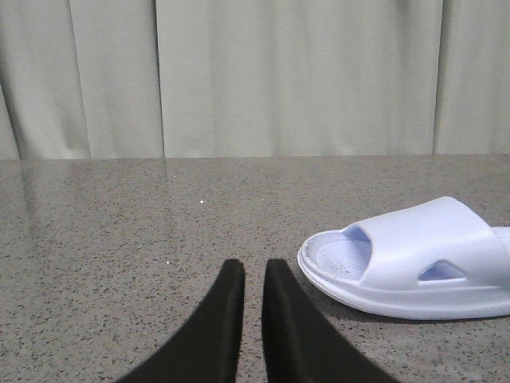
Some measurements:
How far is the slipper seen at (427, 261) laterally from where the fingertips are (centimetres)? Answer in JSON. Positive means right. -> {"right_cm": 11.2}
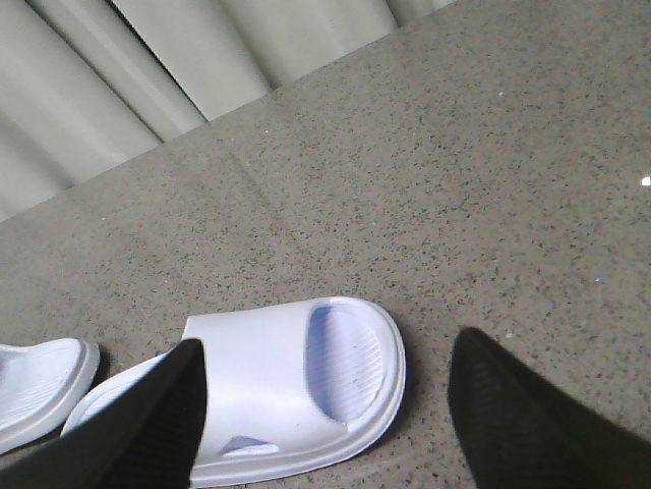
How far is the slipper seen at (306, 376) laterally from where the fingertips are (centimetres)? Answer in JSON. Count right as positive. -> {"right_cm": -1.1}
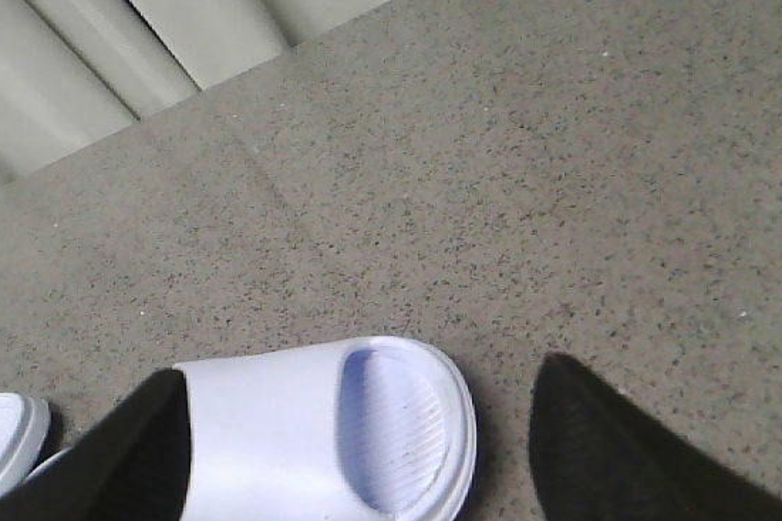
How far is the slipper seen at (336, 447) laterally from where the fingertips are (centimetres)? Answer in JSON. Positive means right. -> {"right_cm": -0.9}
